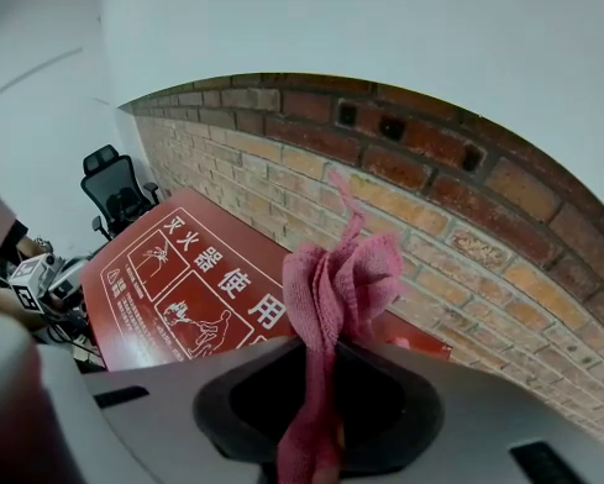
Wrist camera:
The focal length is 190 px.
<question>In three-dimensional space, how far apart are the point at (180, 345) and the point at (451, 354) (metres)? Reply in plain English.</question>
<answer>Measured point to point, the point at (180, 345) and the point at (451, 354) are 0.599 meters apart.</answer>
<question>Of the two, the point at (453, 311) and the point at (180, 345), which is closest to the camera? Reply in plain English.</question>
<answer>Between the point at (453, 311) and the point at (180, 345), the one closer to the camera is the point at (180, 345).</answer>
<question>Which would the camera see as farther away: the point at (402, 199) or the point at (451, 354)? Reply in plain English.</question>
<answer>Looking at the point at (402, 199) and the point at (451, 354), the one further back is the point at (451, 354).</answer>
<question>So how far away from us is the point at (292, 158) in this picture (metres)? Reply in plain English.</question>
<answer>Looking through the camera, the point at (292, 158) is about 0.390 meters away.</answer>
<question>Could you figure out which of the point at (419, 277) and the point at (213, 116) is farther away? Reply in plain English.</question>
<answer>As for the point at (419, 277) and the point at (213, 116), the farther away is the point at (213, 116).</answer>
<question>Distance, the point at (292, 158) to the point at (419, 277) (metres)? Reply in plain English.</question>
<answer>Straight-line distance, the point at (292, 158) to the point at (419, 277): 0.367 meters.</answer>
